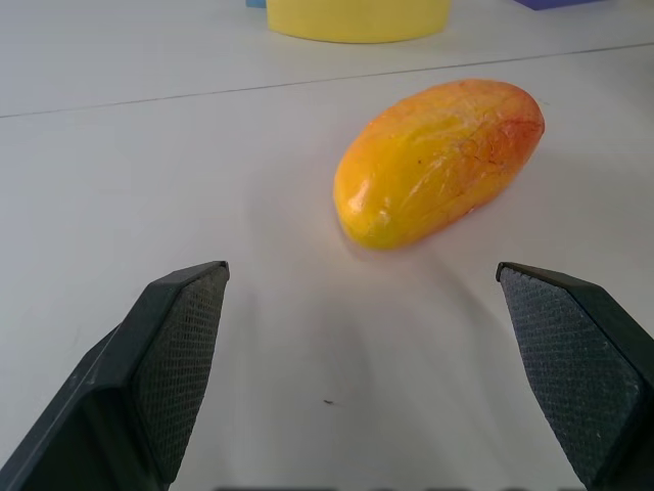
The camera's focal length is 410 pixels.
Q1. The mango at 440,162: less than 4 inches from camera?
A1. No

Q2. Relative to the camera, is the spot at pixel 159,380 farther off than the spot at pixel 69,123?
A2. No

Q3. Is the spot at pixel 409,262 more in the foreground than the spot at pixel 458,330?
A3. No

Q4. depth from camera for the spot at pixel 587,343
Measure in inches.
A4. Roughly 2.7 inches from the viewpoint.

